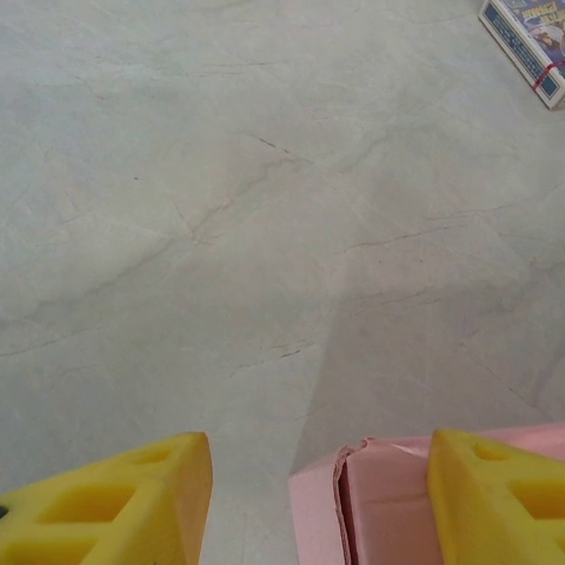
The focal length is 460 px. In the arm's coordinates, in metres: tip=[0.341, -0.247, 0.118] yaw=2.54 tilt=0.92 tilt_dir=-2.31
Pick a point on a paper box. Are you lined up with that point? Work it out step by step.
Paper box: pixel (387, 506)
Going straight down, the gripper lands at: (273, 483)
Offset right in the picture ≈ 0.013 m
Offset up in the picture ≈ -0.010 m
Picture right, in the arm's axes = (cos(yaw), sin(yaw)) = (cos(2.54), sin(2.54)) = (-0.824, 0.566)
Picture up, in the arm's axes = (-sin(yaw), cos(yaw)) = (-0.566, -0.824)
Move = offset right × picture right + offset up × picture up = 0.013 × (-0.824, 0.566) + (-0.010) × (-0.566, -0.824) = (-0.005, 0.016) m
Target = tip + move = (0.341, -0.247) + (-0.005, 0.016) = (0.336, -0.231) m
Length of the move = √((-0.005)² + 0.016²) = 0.017 m
Lined up (within 0.02 m)? 0.017 < 0.02, so yes
